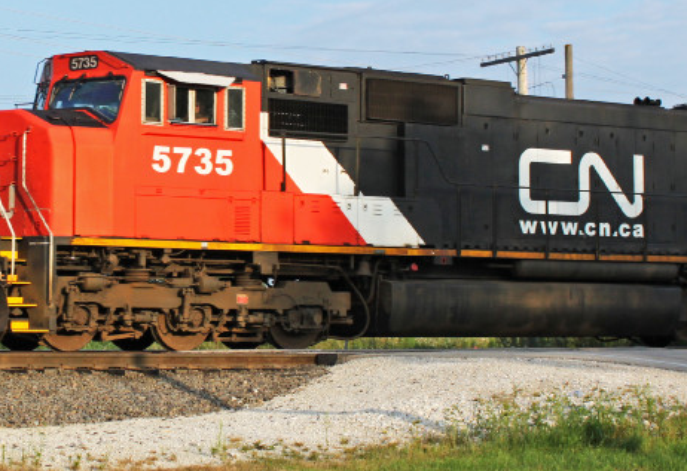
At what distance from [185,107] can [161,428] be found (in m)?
6.39

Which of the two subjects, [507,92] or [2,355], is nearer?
[2,355]

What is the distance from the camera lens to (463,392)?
495 inches

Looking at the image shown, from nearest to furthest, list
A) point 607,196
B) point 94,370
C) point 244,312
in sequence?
point 94,370 < point 244,312 < point 607,196

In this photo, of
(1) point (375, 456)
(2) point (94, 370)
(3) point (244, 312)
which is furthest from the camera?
(3) point (244, 312)

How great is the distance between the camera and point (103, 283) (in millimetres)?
15276

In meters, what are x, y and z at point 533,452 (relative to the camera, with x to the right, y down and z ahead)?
(1.45, 1.68, 9.29)

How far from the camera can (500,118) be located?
62.6 feet

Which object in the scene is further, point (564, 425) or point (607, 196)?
point (607, 196)

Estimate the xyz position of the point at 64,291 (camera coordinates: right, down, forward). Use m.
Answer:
(-3.64, 0.74, 15.06)

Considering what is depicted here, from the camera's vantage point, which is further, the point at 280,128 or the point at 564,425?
the point at 280,128

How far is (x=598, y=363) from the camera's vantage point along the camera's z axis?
1458 cm

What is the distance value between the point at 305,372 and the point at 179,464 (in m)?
5.63

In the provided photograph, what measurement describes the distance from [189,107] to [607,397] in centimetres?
732

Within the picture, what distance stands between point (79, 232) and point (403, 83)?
19.0ft

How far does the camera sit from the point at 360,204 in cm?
1753

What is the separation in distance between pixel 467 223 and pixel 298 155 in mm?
3199

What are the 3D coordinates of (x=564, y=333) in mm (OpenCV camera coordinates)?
(3615, 1612, 19801)

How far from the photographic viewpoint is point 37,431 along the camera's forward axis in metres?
10.7

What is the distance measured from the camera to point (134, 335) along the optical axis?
16.2 metres

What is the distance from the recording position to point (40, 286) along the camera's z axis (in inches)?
584

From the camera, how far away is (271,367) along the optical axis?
50.1ft

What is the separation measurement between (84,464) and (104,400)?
321cm
